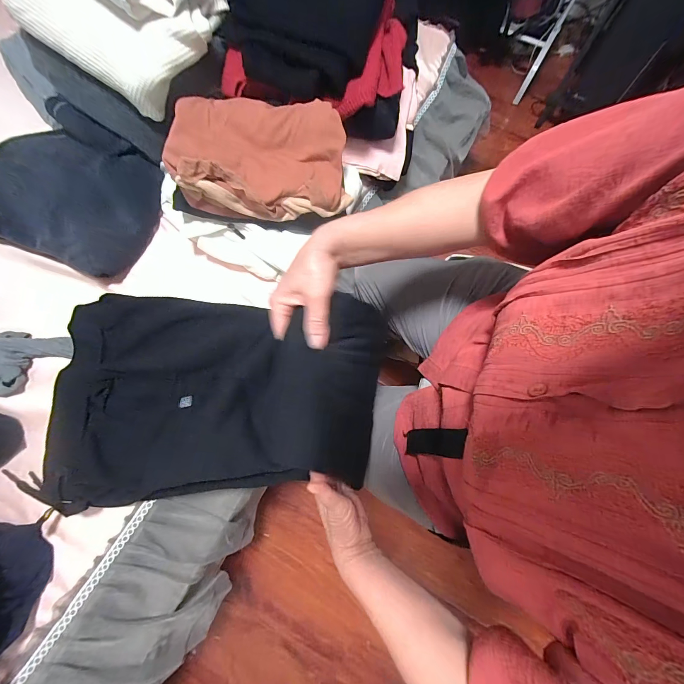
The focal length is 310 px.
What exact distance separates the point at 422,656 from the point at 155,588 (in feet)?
1.58

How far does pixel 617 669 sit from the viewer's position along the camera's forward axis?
0.16 meters

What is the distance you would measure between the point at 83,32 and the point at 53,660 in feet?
3.19

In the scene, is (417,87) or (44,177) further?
(417,87)

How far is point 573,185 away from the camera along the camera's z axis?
0.851 feet

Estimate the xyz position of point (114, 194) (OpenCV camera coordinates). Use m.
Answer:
(-0.420, -0.273, 0.582)

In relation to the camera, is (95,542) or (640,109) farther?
(95,542)

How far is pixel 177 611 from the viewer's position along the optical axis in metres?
0.57

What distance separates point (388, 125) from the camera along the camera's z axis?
1.948ft

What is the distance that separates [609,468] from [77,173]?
85.2cm

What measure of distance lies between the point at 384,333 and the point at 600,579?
47.3 centimetres

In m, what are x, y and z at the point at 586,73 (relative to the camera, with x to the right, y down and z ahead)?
(0.914, -1.003, 1.175)

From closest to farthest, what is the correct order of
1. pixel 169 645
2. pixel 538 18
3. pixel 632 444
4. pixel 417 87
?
pixel 632 444 → pixel 169 645 → pixel 417 87 → pixel 538 18

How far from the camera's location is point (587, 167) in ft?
0.82

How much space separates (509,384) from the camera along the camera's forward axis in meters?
0.26

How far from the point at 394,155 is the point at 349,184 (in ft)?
0.39

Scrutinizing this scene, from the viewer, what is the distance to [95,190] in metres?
0.58

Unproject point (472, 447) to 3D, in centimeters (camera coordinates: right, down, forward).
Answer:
(11.1, 9.0, 26.8)

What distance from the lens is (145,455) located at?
0.48 meters

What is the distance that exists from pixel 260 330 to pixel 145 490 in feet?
0.99

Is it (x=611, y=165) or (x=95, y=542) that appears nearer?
(x=611, y=165)

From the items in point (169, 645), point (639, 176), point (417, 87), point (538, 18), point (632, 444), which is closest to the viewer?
point (632, 444)

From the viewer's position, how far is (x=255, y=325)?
55.6 cm
